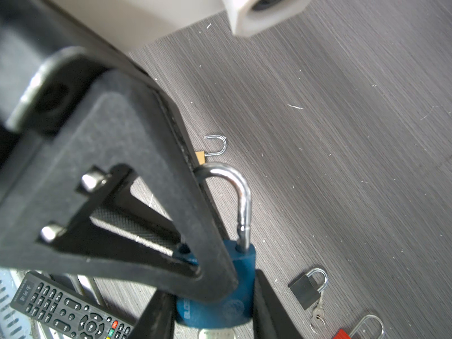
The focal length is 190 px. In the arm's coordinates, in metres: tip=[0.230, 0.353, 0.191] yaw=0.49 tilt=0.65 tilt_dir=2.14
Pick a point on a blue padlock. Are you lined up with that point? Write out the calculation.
Blue padlock: pixel (215, 315)
Spot straight below the gripper: (212, 280)
Error right in the image ~ 0.002 m
Error up in the image ~ -0.009 m
Image right, in the arm's axes = (cos(yaw), sin(yaw)) = (cos(0.49), sin(0.49)) = (0.882, 0.471)
Image up, in the arm's axes = (-sin(yaw), cos(yaw)) = (-0.471, 0.882)
Move = error right * image right + error up * image up = 0.002 * (0.882, 0.471) + (-0.009) * (-0.471, 0.882) = (0.006, -0.007) m
Goal = tip + move = (0.230, 0.353) + (0.006, -0.007) = (0.236, 0.346) m
Distance to move = sqrt(0.006**2 + (-0.007)**2) = 0.009 m
Lined up (within 0.02 m)? 0.009 < 0.02, so yes
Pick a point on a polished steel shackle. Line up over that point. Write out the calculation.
Polished steel shackle: pixel (243, 202)
Spot straight below the gripper: (212, 280)
Error right in the image ~ 0.015 m
Error up in the image ~ 0.034 m
Image right, in the arm's axes = (cos(yaw), sin(yaw)) = (cos(0.49), sin(0.49)) = (0.882, 0.471)
Image up, in the arm's axes = (-sin(yaw), cos(yaw)) = (-0.471, 0.882)
Move = error right * image right + error up * image up = 0.015 * (0.882, 0.471) + 0.034 * (-0.471, 0.882) = (-0.003, 0.037) m
Goal = tip + move = (0.230, 0.353) + (-0.003, 0.037) = (0.227, 0.390) m
Distance to move = sqrt((-0.003)**2 + 0.037**2) = 0.037 m
Lined up before the move (within 0.02 m)? 0.037 >= 0.02, so no
